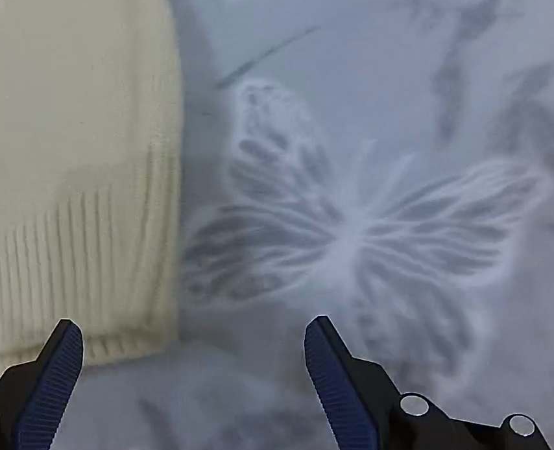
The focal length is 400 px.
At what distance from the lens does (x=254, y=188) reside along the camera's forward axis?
15.1 centimetres

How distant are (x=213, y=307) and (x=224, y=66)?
103 mm

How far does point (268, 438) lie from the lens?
12.6 cm

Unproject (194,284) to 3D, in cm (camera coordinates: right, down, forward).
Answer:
(-3.0, 2.2, 14.7)

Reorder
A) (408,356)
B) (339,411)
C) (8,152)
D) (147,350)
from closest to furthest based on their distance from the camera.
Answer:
1. (339,411)
2. (408,356)
3. (147,350)
4. (8,152)

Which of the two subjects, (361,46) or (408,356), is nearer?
(408,356)

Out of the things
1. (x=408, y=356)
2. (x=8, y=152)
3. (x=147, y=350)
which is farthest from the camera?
(x=8, y=152)

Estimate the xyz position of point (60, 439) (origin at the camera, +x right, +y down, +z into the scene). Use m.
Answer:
(-0.093, 0.099, 0.144)

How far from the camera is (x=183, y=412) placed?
0.444 ft

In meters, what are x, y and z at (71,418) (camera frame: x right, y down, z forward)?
(-0.086, 0.086, 0.145)

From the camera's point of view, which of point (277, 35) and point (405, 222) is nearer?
point (405, 222)

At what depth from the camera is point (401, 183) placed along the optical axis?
0.450 ft

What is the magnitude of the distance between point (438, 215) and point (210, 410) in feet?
0.343

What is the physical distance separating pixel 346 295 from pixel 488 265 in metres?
0.050

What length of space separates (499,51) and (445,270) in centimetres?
9.3

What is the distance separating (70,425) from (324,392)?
0.389 ft

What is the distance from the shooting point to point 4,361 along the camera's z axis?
6.13 inches

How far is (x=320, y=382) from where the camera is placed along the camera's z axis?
0.106 m

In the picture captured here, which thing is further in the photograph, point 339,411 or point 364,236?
point 364,236

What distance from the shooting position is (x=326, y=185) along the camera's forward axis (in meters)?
0.144

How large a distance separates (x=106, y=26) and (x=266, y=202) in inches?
5.58

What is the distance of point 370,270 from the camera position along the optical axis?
133 mm

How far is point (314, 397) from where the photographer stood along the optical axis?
0.126 m
